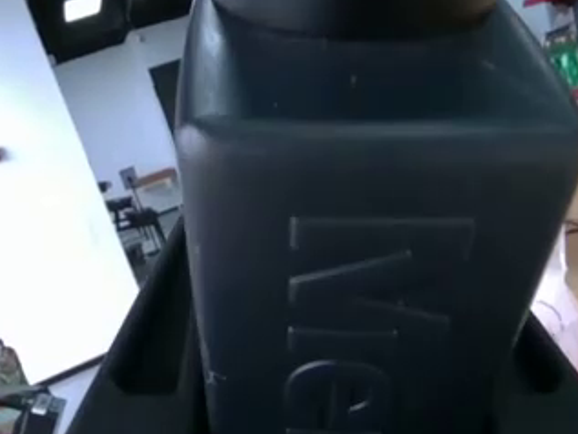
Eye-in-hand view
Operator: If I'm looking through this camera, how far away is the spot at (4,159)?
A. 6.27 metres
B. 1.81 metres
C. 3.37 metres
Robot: C.
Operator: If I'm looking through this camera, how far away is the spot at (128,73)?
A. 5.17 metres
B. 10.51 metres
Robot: A.
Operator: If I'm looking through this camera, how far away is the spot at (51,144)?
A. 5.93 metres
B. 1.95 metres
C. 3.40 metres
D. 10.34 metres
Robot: C.
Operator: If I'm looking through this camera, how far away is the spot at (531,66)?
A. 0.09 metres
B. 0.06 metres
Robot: B.
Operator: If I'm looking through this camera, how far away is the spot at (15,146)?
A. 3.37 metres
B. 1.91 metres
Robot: A.
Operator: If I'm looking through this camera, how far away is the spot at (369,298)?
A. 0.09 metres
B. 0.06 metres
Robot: B.
